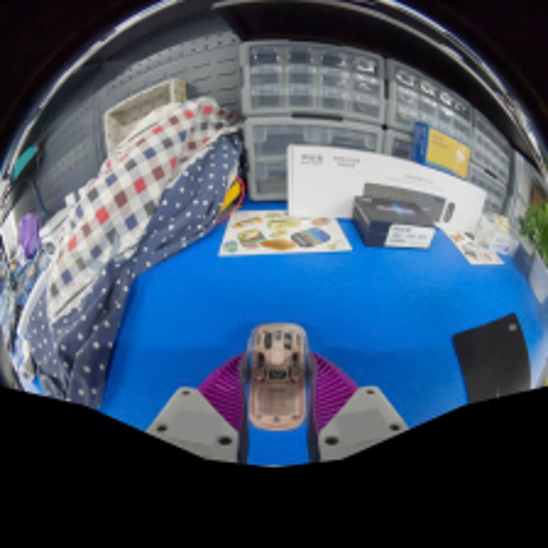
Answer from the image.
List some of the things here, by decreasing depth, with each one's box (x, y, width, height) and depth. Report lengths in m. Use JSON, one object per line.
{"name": "sticker sheet", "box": [220, 210, 132, 47], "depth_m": 0.374}
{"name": "clear plastic drawer cabinet", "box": [245, 117, 139, 84], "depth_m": 0.364}
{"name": "white cardboard box", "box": [289, 147, 198, 85], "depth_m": 0.356}
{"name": "clear plastic drawer cabinet", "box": [384, 130, 29, 31], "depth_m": 0.338}
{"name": "small black box", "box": [352, 196, 83, 54], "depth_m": 0.306}
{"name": "checkered cloth", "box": [46, 98, 189, 222], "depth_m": 0.228}

